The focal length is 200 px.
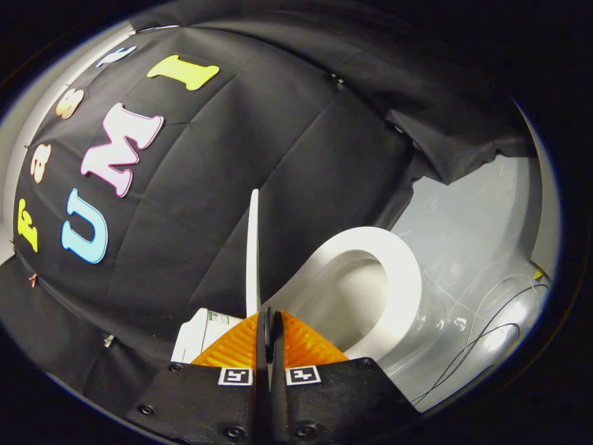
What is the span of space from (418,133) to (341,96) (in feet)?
1.225

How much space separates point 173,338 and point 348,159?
1225mm

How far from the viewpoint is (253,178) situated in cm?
64.9

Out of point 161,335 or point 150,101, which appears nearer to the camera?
point 150,101

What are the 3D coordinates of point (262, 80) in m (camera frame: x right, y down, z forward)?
(-0.099, -0.598, 0.556)

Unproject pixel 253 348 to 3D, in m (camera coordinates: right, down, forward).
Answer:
(-0.020, 0.076, 0.084)

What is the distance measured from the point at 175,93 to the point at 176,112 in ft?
0.338

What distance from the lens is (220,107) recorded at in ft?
1.803

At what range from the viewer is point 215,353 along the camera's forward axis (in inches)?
2.96

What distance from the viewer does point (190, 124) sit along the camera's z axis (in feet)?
1.759

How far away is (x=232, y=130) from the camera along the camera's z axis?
0.586 meters

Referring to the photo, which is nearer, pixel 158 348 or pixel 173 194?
pixel 173 194

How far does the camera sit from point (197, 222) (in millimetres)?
628

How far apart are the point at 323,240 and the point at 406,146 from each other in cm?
65.5

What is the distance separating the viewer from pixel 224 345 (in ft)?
0.277

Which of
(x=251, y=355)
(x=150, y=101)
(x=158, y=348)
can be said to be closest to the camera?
(x=251, y=355)

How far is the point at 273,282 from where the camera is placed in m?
0.768
